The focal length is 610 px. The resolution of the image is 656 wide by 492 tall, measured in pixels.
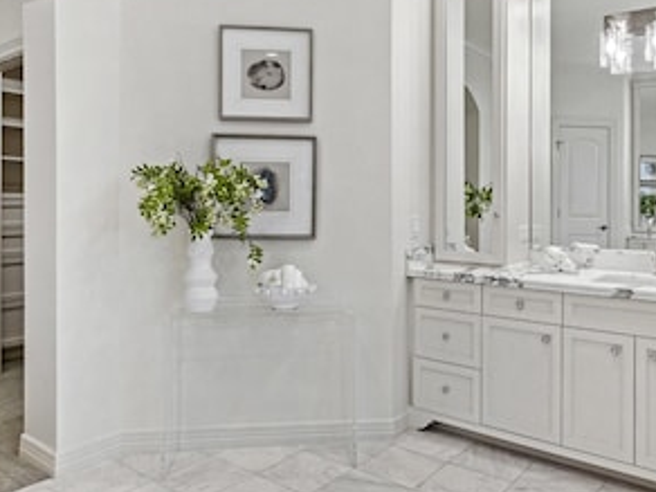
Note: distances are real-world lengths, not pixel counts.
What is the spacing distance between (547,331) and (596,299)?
271 millimetres

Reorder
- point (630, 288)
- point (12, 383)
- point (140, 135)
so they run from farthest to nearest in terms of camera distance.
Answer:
point (12, 383) → point (140, 135) → point (630, 288)

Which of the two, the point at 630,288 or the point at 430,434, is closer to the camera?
the point at 630,288

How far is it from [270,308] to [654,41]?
233 cm

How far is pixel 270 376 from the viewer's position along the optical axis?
10.2ft

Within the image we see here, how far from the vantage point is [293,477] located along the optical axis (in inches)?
107

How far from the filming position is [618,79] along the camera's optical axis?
3.10m

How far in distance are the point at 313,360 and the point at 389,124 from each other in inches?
49.3

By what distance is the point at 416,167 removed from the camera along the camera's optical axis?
325 centimetres

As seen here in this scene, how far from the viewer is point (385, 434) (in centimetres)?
312

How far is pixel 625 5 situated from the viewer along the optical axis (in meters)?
3.05

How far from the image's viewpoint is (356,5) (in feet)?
9.88

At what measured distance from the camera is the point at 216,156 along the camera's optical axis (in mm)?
2962

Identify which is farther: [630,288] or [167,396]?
[167,396]

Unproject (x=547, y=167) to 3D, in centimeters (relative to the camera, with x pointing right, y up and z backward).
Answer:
(120, 43, -324)

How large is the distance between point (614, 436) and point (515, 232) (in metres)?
1.11

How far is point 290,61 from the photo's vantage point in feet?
9.81

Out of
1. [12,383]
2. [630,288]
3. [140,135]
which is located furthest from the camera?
[12,383]

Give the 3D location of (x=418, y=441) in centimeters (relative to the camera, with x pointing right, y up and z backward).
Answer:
(47, -99, -309)

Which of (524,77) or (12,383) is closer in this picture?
(524,77)

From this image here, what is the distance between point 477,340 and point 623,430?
0.74 meters

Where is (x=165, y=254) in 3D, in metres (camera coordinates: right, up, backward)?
(-0.78, -0.04, -2.98)

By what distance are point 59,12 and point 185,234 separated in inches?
44.5
